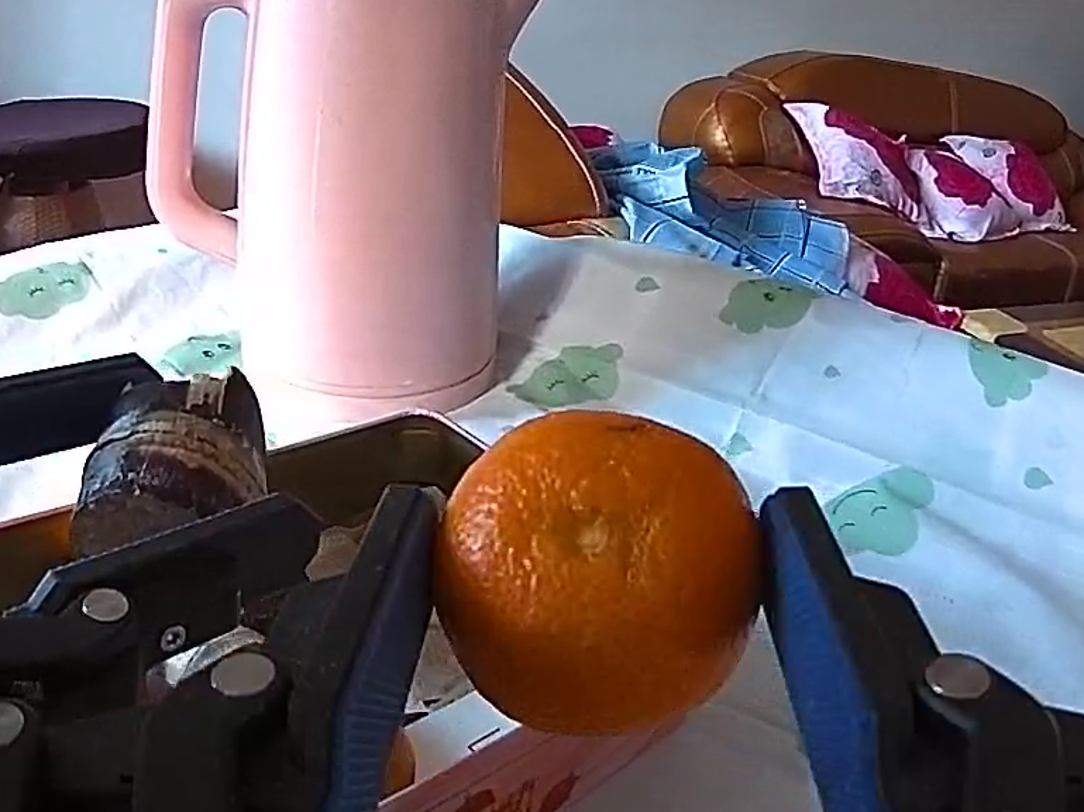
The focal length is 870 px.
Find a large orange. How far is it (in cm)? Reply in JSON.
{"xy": [601, 550], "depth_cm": 10.3}
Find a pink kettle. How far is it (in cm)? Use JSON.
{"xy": [358, 238], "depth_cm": 38.3}
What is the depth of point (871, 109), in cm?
279.8
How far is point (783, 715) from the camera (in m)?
0.254
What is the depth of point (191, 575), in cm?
12.0
